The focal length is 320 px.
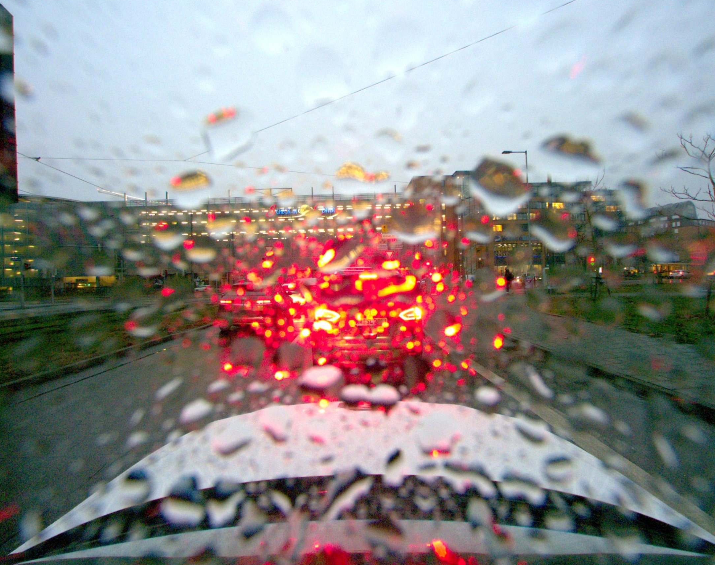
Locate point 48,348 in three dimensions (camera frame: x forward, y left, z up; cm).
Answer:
(728, 696, -146)

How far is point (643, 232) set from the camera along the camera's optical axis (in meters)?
32.0

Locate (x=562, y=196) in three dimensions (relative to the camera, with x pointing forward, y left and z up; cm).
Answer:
(1464, -940, 392)

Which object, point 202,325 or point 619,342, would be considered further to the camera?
point 202,325

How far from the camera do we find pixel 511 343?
775 centimetres

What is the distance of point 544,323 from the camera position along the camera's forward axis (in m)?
9.29

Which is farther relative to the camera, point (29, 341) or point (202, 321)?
point (202, 321)

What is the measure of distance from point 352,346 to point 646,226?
39.9m

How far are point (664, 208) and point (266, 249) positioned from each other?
23244mm

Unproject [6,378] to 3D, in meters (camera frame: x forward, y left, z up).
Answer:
(5.07, 5.49, -1.48)

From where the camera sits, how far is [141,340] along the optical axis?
8171mm

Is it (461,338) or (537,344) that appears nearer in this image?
(537,344)

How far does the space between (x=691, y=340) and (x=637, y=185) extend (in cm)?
1021

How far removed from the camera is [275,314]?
33.1 ft

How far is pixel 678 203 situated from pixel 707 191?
630 millimetres

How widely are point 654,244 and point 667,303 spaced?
26.6 metres

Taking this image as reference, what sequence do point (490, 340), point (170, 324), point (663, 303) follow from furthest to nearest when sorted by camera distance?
point (663, 303) > point (170, 324) > point (490, 340)

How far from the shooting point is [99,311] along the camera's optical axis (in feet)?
61.7

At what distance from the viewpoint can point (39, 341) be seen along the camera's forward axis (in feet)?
27.1

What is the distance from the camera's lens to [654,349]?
5.92 metres

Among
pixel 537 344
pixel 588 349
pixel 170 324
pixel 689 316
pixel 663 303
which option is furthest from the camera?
pixel 663 303

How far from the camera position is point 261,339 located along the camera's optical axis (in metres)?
9.94

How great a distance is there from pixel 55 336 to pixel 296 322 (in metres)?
10.1
